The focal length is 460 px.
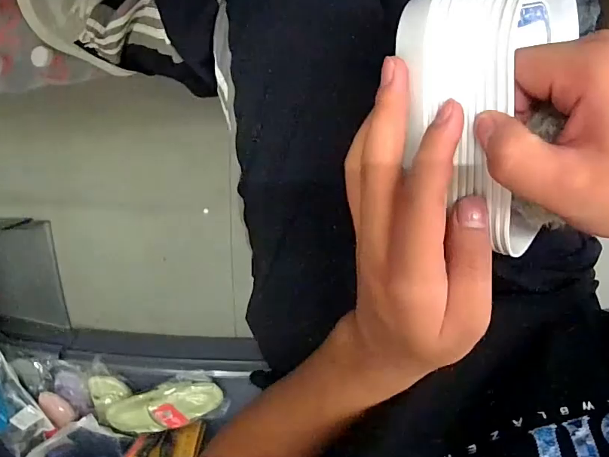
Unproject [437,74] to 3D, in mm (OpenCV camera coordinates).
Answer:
(60, -69, 194)

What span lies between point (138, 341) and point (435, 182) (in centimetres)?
101.3

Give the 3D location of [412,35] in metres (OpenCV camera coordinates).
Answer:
(0.050, -0.090, 0.199)

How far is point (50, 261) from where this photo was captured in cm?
99.2

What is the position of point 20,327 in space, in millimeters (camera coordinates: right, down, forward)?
(-743, 278, 1033)

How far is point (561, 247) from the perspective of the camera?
343mm

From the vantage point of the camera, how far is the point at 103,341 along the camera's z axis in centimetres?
104.3

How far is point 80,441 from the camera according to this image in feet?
2.757

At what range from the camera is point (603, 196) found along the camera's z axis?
0.159 metres

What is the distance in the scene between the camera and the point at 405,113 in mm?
202

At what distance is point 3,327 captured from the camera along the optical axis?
1.017m

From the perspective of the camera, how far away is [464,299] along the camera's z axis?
0.697ft

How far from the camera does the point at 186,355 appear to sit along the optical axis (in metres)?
1.003
